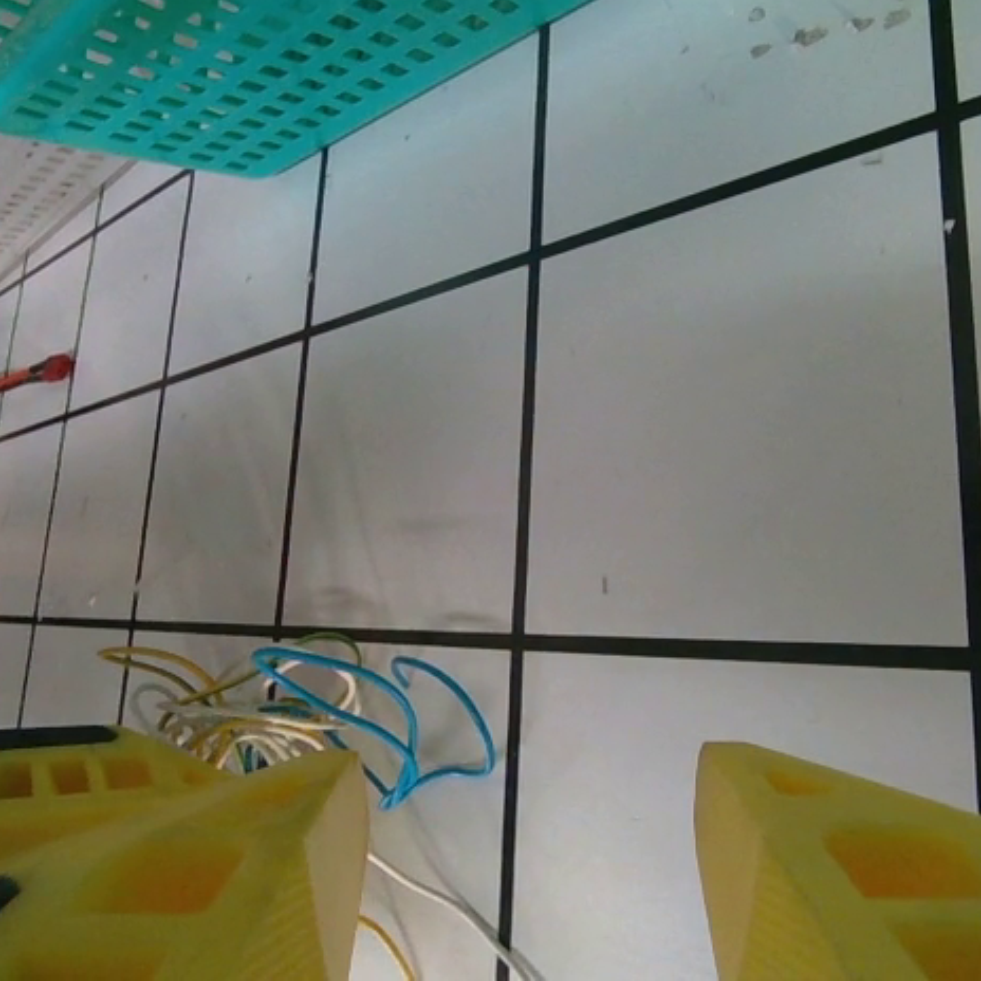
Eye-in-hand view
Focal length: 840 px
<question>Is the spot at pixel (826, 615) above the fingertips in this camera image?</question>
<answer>yes</answer>
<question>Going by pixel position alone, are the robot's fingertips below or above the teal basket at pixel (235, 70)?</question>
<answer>below</answer>
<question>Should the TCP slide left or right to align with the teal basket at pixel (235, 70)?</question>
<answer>left</answer>
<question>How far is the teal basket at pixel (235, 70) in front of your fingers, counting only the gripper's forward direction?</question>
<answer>0.190 m</answer>
